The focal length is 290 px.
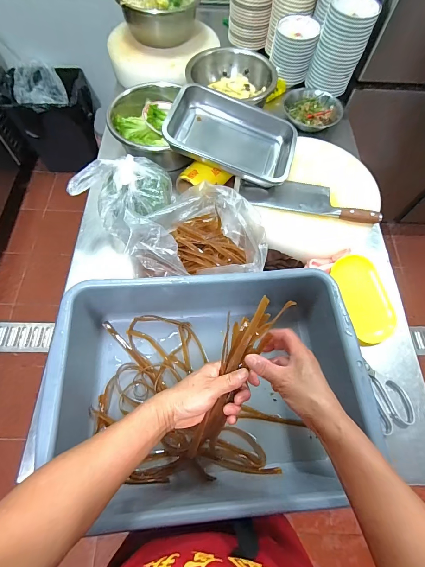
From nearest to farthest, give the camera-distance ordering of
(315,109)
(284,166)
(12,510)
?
(12,510), (284,166), (315,109)

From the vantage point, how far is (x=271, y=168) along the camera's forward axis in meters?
0.71

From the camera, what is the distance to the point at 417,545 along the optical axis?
25.6 centimetres

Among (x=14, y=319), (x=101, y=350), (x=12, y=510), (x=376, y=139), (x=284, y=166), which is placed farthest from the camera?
(x=376, y=139)

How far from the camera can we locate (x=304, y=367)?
1.147ft

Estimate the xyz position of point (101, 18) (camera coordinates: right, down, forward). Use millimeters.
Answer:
(-480, -1142, 1227)

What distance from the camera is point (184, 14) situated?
803 millimetres

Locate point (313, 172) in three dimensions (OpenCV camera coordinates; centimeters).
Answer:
(26.6, -29.2, 74.8)

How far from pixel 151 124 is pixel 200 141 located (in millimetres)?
158

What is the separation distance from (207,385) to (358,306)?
0.43 m

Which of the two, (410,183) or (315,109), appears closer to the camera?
(315,109)

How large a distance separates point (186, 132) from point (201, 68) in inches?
10.55

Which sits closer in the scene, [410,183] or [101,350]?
[101,350]

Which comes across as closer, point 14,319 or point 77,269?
point 77,269

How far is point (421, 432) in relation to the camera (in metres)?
0.57

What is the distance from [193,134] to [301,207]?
31.4 centimetres

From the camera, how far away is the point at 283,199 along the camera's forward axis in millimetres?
689

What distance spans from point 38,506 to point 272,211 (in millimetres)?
619

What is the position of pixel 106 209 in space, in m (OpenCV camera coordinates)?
(-0.228, -0.159, 0.617)

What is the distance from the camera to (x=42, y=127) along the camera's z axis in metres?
1.35

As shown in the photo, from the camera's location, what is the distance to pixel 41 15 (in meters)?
1.21

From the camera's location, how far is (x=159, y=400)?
0.37m

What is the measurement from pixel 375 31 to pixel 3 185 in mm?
1557
